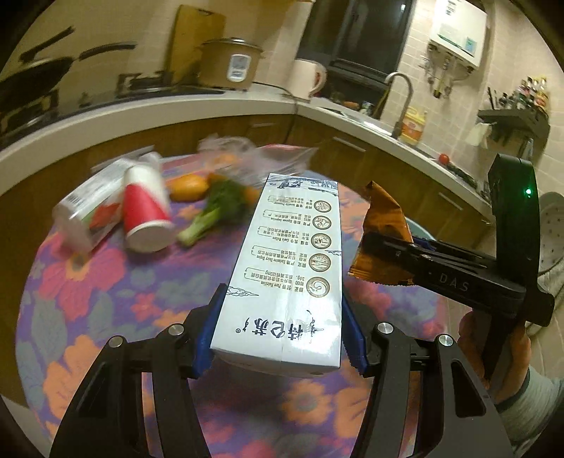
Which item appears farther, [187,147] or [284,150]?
[187,147]

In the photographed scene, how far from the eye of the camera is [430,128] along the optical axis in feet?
3.291

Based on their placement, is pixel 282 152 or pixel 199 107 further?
pixel 199 107

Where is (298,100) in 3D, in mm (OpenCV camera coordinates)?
(79, -658, 935)

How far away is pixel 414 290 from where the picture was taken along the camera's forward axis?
258 mm

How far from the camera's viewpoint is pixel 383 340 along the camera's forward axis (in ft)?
0.220

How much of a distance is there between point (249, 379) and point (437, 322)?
24.9 centimetres

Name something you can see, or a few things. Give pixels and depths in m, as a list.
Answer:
- white milk carton (293, 261): 0.106 m
- red-and-white paper cup (146, 211): 0.177 m
- flowered desk (106, 299): 0.149 m

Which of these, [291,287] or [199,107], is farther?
[199,107]

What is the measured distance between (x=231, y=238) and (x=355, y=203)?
0.257m

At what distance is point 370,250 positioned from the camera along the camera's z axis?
0.606ft

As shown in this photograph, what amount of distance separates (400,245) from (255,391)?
163 millimetres

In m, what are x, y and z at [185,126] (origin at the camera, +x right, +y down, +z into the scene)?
(-0.221, -0.245, 0.421)

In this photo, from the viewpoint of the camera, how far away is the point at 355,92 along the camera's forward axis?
3.822 ft

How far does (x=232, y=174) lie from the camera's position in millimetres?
200

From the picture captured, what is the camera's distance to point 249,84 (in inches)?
30.83

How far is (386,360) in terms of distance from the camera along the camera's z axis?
0.185 ft

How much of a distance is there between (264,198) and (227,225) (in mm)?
147
